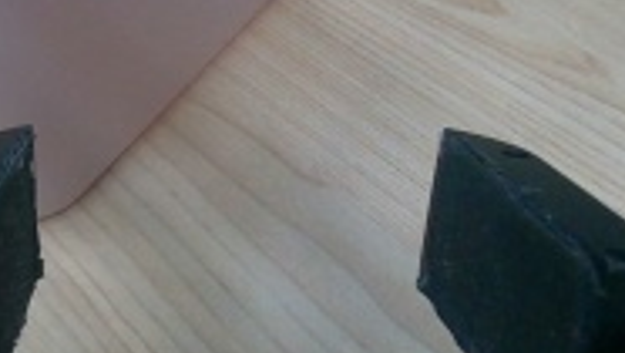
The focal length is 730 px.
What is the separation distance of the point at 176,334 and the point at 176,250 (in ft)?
0.079

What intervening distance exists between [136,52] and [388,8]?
103 millimetres

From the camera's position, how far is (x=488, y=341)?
9.3 centimetres

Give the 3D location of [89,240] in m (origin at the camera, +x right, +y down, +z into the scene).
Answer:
(-0.064, 0.018, 0.202)

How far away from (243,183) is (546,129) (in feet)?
0.310

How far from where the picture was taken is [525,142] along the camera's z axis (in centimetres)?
23.8

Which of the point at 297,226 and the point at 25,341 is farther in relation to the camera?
the point at 297,226

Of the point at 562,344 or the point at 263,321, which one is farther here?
the point at 263,321

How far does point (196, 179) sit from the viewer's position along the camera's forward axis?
8.52 inches

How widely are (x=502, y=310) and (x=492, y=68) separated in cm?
17.1

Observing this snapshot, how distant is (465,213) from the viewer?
9.8cm

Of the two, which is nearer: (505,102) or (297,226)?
(297,226)

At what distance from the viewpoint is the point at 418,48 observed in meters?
0.251

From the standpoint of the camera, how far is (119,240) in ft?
0.668

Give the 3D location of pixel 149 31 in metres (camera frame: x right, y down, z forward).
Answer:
(-0.043, -0.038, 0.187)

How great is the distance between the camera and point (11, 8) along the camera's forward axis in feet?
0.419

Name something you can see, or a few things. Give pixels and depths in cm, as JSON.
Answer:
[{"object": "table", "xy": [495, 1], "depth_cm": 26.5}]

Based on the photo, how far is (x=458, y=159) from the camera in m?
0.100
